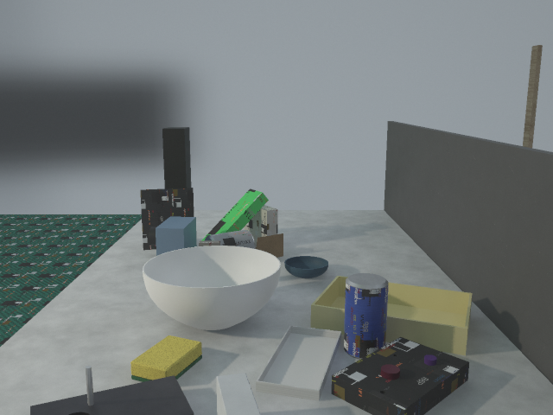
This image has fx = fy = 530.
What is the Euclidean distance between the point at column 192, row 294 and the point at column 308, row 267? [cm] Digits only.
46.1

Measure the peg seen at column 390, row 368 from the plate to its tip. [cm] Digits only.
0.9

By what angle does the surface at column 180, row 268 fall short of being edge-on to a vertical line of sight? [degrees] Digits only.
20

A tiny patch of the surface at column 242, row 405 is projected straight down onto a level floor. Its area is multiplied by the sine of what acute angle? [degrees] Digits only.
90

